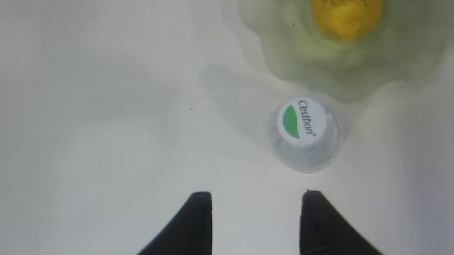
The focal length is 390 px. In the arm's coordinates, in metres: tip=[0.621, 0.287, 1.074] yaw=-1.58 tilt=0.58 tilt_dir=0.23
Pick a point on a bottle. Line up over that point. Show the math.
Bottle: pixel (305, 129)
Spot straight below the gripper: (293, 202)
Offset right in the image: about 0.015 m
Offset up in the image: about 0.047 m
Image right, in the arm's axes = (cos(yaw), sin(yaw)) = (cos(-1.58), sin(-1.58)) = (-0.009, -1.000)
Image up, in the arm's axes = (-sin(yaw), cos(yaw)) = (1.000, -0.009)
Move = offset right * image right + offset up * image up = 0.015 * (-0.009, -1.000) + 0.047 * (1.000, -0.009) = (0.047, -0.015) m
Target = tip + move = (0.621, 0.287) + (0.047, -0.015) = (0.668, 0.272) m
Length of the move = sqrt(0.047^2 + (-0.015)^2) = 0.049 m
Lined up before the move (within 0.02 m)? 0.049 >= 0.02, so no
